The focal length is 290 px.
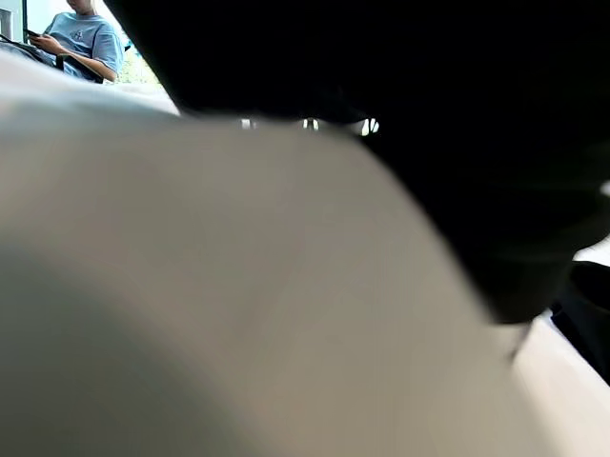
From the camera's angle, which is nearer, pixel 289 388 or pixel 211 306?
pixel 211 306

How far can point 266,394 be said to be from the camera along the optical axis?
0.109 metres

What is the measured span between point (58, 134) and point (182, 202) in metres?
0.047

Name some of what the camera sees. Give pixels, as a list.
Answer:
- seated person [84,39]

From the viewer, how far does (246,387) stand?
4.23 inches

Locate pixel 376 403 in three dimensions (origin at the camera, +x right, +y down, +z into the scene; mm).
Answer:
(26, 69, 121)

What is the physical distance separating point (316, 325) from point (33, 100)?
0.129 metres

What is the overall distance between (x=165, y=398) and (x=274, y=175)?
0.084m

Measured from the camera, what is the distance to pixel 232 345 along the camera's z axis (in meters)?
0.105

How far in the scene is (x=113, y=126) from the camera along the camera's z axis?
0.091 metres

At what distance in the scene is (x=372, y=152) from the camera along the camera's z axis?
0.309ft

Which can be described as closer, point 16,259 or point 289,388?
point 16,259

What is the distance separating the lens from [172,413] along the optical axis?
0.320 feet

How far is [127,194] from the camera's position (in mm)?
86

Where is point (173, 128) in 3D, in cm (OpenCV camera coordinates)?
(-4.3, -3.4, 8.9)

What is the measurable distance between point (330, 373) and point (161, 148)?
10.2 centimetres

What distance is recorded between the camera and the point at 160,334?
0.088 metres
